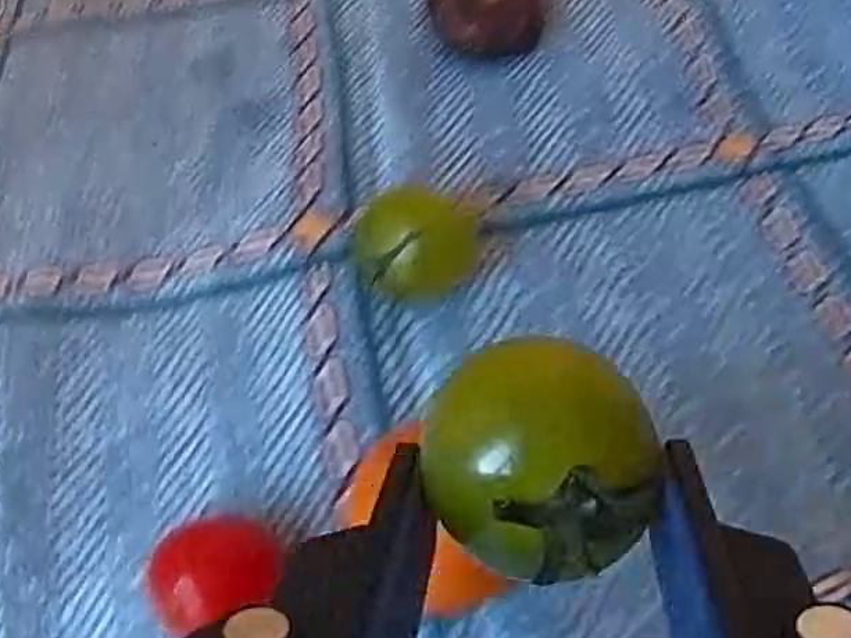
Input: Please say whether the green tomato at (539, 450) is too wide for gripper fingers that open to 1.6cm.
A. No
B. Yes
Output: B.
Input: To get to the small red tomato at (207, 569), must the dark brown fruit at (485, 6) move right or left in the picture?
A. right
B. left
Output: B.
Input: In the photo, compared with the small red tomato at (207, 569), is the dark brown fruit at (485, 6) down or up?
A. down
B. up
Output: B.
